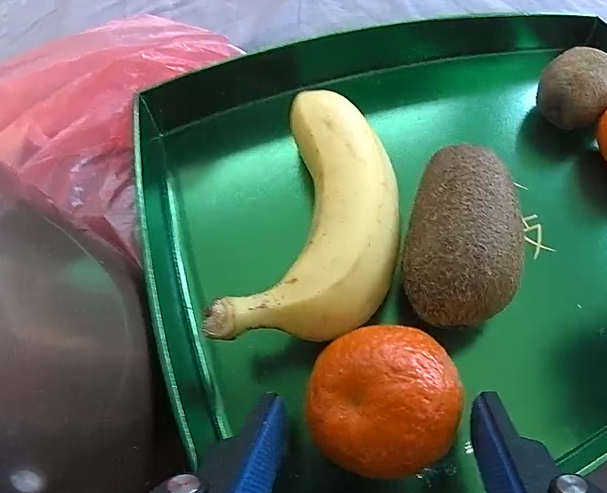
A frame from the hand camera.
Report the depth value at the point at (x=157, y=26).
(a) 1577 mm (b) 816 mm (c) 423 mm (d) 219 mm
d
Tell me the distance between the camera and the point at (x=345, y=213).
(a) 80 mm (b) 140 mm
b
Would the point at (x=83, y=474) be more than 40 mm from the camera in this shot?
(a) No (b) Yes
b
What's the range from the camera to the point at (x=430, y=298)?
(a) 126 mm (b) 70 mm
a
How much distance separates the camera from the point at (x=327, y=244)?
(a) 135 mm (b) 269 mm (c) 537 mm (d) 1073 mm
a
